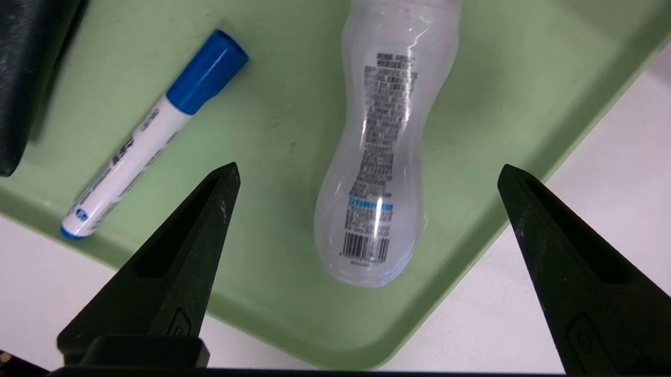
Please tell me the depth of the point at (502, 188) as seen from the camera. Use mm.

117 millimetres

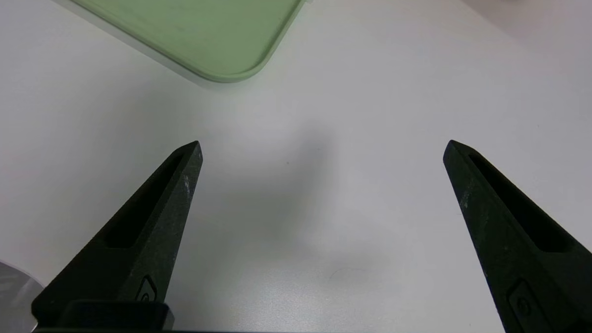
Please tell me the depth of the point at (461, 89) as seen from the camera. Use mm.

284 millimetres

